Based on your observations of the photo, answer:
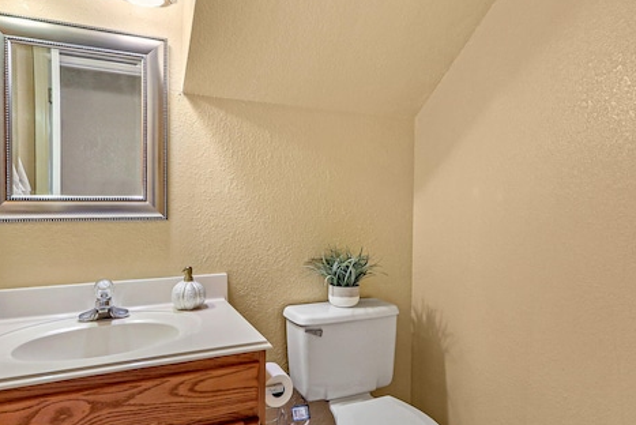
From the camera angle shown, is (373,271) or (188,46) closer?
(188,46)

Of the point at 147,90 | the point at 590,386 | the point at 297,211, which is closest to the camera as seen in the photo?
the point at 590,386

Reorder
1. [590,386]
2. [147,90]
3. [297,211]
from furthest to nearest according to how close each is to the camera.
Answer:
1. [297,211]
2. [147,90]
3. [590,386]

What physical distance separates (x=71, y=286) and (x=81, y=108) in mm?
610

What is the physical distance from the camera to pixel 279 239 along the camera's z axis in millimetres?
1680

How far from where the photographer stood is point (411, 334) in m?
1.97

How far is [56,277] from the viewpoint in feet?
4.42

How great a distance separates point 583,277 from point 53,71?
182 cm

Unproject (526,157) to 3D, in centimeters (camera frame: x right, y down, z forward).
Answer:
(71, -19, 139)

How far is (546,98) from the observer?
4.32ft

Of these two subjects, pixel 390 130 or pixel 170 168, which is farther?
pixel 390 130

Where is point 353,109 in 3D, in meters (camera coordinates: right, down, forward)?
(0.16, -0.46, 1.78)

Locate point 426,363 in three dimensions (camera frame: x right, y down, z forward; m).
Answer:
(0.50, 0.69, 1.87)

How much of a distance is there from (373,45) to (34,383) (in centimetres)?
147

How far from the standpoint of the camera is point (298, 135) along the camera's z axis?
1.70m

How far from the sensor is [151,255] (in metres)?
1.48

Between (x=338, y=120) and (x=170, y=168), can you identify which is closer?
(x=170, y=168)

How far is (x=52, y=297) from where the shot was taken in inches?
52.0

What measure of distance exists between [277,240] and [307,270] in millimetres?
192

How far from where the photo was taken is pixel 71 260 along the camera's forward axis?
4.48ft

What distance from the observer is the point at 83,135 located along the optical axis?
4.50 ft

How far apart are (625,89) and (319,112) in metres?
1.05

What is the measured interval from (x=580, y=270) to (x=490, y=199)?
392mm
